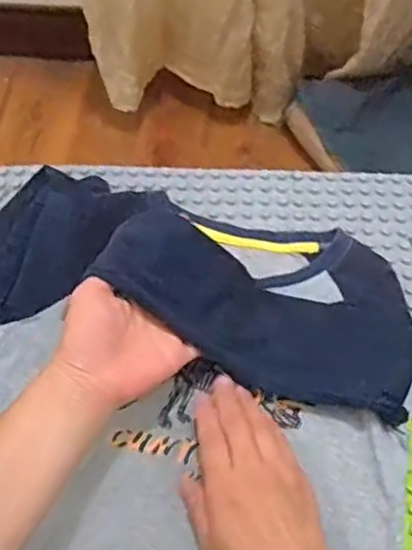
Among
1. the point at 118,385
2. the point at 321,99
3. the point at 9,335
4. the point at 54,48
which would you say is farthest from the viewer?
the point at 54,48

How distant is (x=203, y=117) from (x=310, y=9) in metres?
0.232

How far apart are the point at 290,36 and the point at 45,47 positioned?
48.4 centimetres

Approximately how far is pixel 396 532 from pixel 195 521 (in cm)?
14.3

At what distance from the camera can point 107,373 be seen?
451 millimetres

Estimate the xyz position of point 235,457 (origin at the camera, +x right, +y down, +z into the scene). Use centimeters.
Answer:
(2.1, 12.7, 45.8)

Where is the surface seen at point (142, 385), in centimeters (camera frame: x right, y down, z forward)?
(-4.4, 7.8, 46.8)

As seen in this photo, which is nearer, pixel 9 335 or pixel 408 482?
pixel 408 482

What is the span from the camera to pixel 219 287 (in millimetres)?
543

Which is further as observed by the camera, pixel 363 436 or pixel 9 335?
pixel 9 335

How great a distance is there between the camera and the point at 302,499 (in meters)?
0.441

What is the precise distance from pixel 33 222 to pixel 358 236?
28.7 cm

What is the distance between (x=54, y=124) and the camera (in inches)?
44.14

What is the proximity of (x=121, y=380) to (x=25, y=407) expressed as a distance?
2.58 inches

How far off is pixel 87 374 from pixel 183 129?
74.0 centimetres

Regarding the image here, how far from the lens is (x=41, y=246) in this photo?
572 mm

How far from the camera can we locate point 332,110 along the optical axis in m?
1.021

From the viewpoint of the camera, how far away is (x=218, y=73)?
103.0 centimetres

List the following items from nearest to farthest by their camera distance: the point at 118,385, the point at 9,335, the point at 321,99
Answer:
the point at 118,385 → the point at 9,335 → the point at 321,99

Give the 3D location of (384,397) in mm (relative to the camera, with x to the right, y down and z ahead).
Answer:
(139, 95, 508)

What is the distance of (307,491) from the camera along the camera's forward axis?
446 mm

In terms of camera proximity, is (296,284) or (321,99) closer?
(296,284)

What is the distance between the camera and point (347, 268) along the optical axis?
573 millimetres
